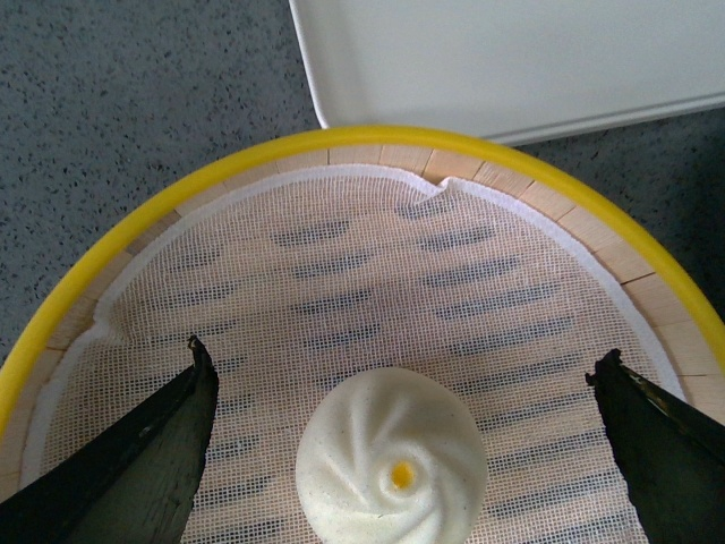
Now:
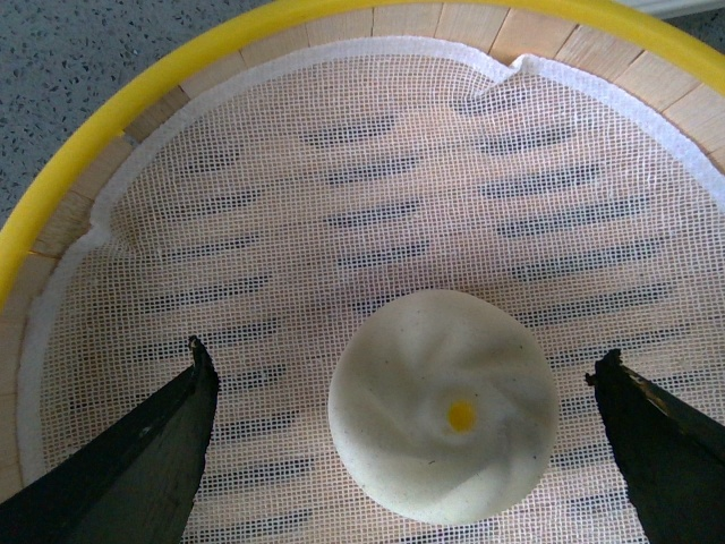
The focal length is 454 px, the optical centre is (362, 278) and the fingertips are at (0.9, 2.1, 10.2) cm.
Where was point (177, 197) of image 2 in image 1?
[166, 292]
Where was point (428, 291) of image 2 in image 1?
[378, 369]
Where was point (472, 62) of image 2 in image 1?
[410, 182]
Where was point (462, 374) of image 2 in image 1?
[403, 440]
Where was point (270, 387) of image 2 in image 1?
[245, 455]
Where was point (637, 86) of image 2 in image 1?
[536, 202]
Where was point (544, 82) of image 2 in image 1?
[467, 195]
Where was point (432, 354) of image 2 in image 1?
[379, 424]
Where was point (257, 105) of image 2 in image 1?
[236, 217]
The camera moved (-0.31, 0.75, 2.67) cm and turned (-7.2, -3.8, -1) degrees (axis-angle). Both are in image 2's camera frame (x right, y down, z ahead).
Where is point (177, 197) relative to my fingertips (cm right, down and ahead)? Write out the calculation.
Match in image 1: (166, 292)
Lens distortion: small
With the camera's turn undone = (166, 292) rotated by (7.2, 3.8, 1) degrees = (200, 232)
Parallax in y = 232 - 197 = 35 px
Pixels from centre = 232 - 278 = -46 px
Depth = (focal length * move down - pixels from centre * move ahead) / parallax = (454 * 0.75 - (-46) * 2.67) / 35 = (340.5 - (-122.82)) / 35 = 463.32 / 35 = 13.2 cm
Right of the camera = (x - centre x) * depth / focal length = (177 - 362) * 13.2 / 454 = -5.4 cm
Down from the camera = (y - centre y) * depth / focal length = (197 - 278) * 13.2 / 454 = -2.4 cm
From the fingertips = (right, down, depth) - fingertips = (-5.4, -2.4, 13.2) - (0.9, 2.1, 10.2) = (-6.3, -4.5, 3.0) cm
Would the fingertips close on that exact spot? no
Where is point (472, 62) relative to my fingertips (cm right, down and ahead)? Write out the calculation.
Match in image 1: (410, 182)
Lens distortion: small
With the camera's turn undone = (410, 182) rotated by (7.2, 3.8, 1) degrees = (445, 120)
Parallax in y = 120 - 62 = 58 px
Pixels from centre = 120 - 278 = -158 px
Depth = (focal length * move down - pixels from centre * move ahead) / parallax = (454 * 0.75 - (-158) * 2.67) / 58 = (340.5 - (-421.86)) / 58 = 762.36 / 58 = 13.1 cm
Right of the camera = (x - centre x) * depth / focal length = (472 - 362) * 13.1 / 454 = 3.2 cm
Down from the camera = (y - centre y) * depth / focal length = (62 - 278) * 13.1 / 454 = -6.2 cm
From the fingertips = (right, down, depth) - fingertips = (3.2, -6.2, 13.1) - (0.9, 2.1, 10.2) = (2.3, -8.3, 2.9) cm
Would the fingertips close on that exact spot? no
